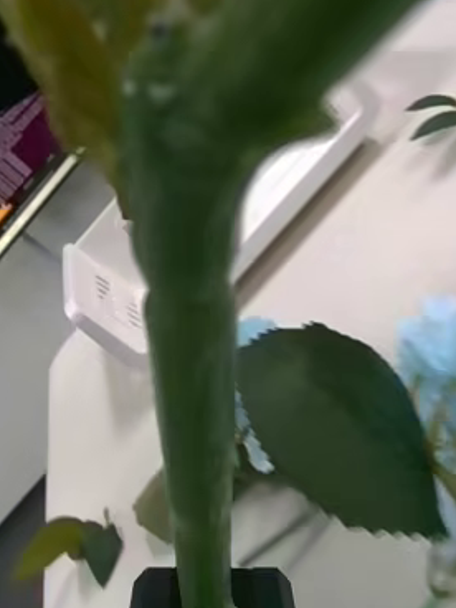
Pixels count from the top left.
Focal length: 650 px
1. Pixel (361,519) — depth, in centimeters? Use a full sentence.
Pixel (361,519) is at a depth of 21.9 centimeters.
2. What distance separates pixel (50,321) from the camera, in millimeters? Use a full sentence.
Measured from the camera, pixel (50,321) is 2523 millimeters away.
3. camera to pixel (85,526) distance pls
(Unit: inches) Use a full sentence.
The distance from the camera to pixel (85,526) is 22.6 inches.
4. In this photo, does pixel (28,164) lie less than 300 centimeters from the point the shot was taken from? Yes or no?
Yes
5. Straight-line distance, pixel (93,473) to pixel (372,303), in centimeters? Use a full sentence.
The direct distance between pixel (93,473) and pixel (372,303) works out to 34.7 centimeters.
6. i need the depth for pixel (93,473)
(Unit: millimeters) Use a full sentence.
Pixel (93,473) lies at roughly 665 millimeters from the camera.
